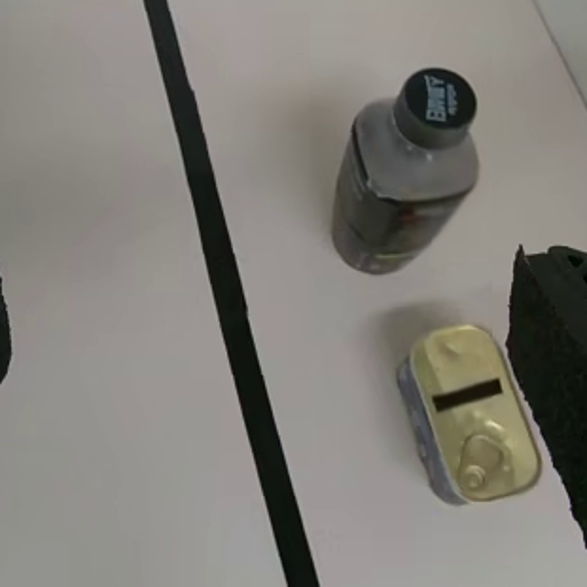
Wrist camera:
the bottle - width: 3 inches
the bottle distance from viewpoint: 16 inches
